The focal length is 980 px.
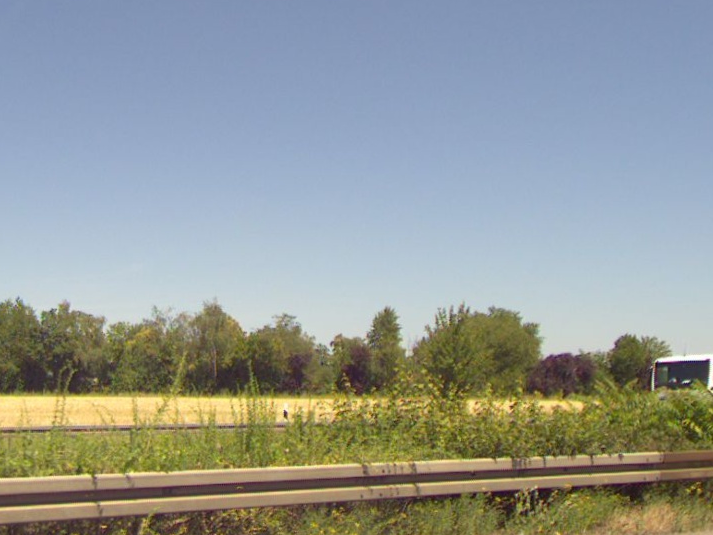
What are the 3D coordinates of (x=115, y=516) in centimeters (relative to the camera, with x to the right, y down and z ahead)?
(-181, 181, 719)

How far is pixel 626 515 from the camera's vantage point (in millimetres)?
10336

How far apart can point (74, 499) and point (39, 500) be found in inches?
10.3

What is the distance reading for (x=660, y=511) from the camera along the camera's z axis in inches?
432

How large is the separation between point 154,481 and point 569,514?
453 centimetres

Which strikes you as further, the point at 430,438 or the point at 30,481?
the point at 430,438

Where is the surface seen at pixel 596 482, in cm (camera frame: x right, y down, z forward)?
(273, 245, 1237)

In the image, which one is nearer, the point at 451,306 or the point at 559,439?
the point at 559,439

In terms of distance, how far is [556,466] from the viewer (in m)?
10.3

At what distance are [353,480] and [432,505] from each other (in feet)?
2.94

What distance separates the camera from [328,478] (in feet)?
27.1

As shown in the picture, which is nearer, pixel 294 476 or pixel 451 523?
pixel 294 476

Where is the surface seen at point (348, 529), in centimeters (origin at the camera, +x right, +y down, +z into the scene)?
(-7, 204, 805)

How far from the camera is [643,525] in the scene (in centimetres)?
1008

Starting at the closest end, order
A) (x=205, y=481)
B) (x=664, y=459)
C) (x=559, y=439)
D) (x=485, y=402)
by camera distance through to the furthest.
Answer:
(x=205, y=481) → (x=485, y=402) → (x=559, y=439) → (x=664, y=459)

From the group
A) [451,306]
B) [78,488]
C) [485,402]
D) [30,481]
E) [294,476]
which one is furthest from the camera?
[451,306]

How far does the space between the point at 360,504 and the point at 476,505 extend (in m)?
1.07

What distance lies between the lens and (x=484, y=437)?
9.65 meters

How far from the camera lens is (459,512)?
8969mm

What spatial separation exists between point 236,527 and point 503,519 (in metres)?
2.74

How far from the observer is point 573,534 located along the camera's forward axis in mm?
9386

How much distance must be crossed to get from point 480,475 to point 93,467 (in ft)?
12.9

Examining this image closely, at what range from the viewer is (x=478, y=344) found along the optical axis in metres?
44.9
